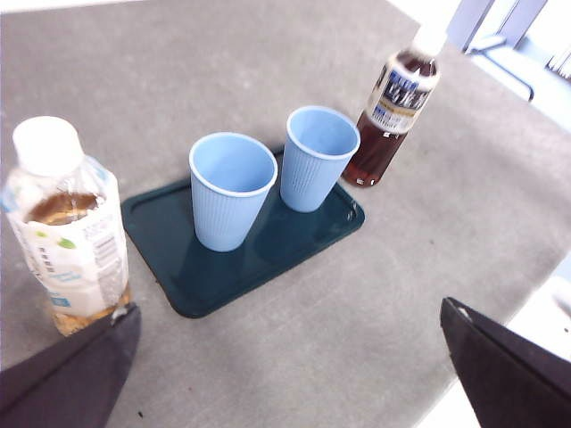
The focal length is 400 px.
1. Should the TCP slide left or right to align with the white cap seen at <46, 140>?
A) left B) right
A
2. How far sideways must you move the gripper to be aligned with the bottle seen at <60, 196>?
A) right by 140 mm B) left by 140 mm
B
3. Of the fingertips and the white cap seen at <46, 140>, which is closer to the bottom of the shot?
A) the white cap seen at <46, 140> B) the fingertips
B
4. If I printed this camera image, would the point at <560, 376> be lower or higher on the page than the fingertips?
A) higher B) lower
B
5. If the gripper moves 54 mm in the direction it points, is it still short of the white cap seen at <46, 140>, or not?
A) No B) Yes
B
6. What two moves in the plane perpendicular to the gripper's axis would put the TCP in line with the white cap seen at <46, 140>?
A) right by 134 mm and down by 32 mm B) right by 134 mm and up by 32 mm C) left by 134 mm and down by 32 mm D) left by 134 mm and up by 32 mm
D
